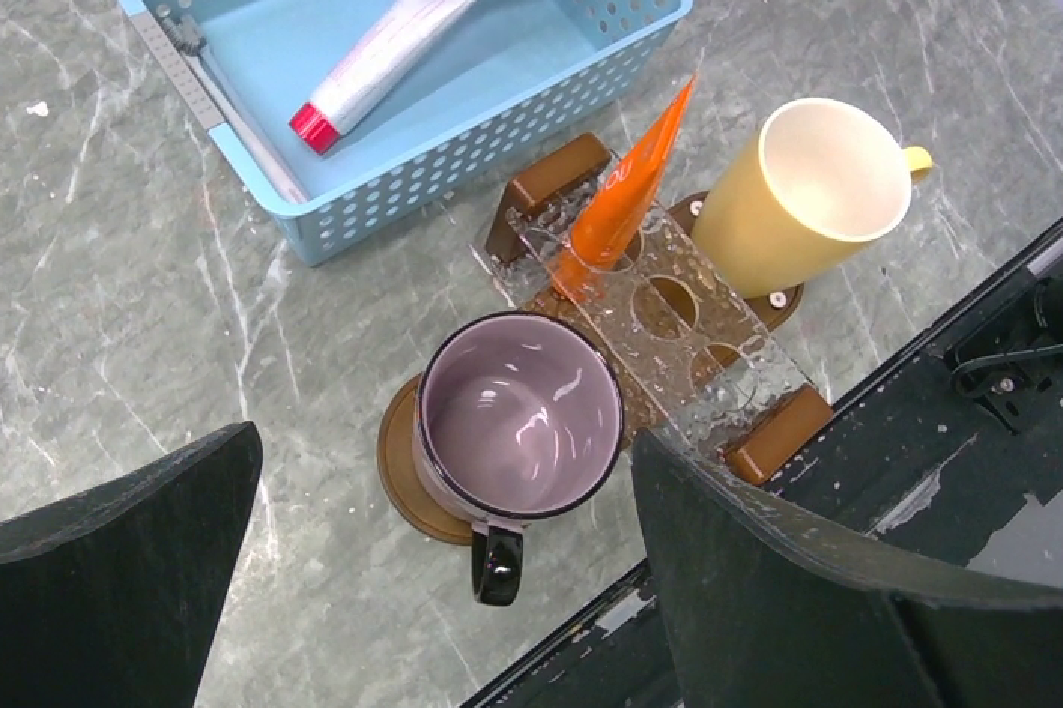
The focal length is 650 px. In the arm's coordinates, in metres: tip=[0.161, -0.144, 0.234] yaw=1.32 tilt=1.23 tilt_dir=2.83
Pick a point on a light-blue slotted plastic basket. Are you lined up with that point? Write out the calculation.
Light-blue slotted plastic basket: at (536, 59)
Where the gripper would land, going straight down: (390, 528)
Offset right in the image ≈ 0.086 m
Offset up in the image ≈ 0.330 m
Image right, in the arm's axes = (cos(yaw), sin(yaw)) = (cos(1.32), sin(1.32)) = (0.248, 0.969)
Image up, in the arm's axes = (-sin(yaw), cos(yaw)) = (-0.969, 0.248)
Move = offset right × image right + offset up × image up = 0.086 × (0.248, 0.969) + 0.330 × (-0.969, 0.248) = (-0.298, 0.165) m
Target = tip + move = (0.161, -0.144) + (-0.298, 0.165) = (-0.137, 0.021) m
Length of the move = √((-0.298)² + 0.165²) = 0.341 m
Lined up (within 0.02 m)? 0.341 ≥ 0.02, so no
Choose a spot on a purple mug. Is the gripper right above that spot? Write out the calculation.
Purple mug: at (517, 409)
Where the gripper would land, going straight down: (390, 528)
Offset right in the image ≈ 0.062 m
Offset up in the image ≈ 0.060 m
Image right, in the arm's axes = (cos(yaw), sin(yaw)) = (cos(1.32), sin(1.32)) = (0.248, 0.969)
Image up, in the arm's axes = (-sin(yaw), cos(yaw)) = (-0.969, 0.248)
Move = offset right × image right + offset up × image up = 0.062 × (0.248, 0.969) + 0.060 × (-0.969, 0.248) = (-0.043, 0.075) m
Target = tip + move = (0.161, -0.144) + (-0.043, 0.075) = (0.118, -0.069) m
Length of the move = √((-0.043)² + 0.075²) = 0.086 m
Lined up (within 0.02 m)? 0.086 ≥ 0.02, so no
